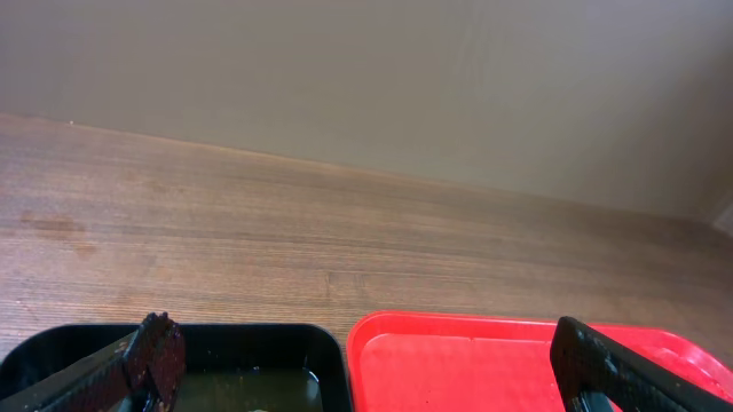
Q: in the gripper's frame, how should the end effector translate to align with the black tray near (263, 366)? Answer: That's 74 millimeters left and 150 millimeters down.
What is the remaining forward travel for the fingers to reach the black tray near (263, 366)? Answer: The black tray near (263, 366): 119 millimeters.
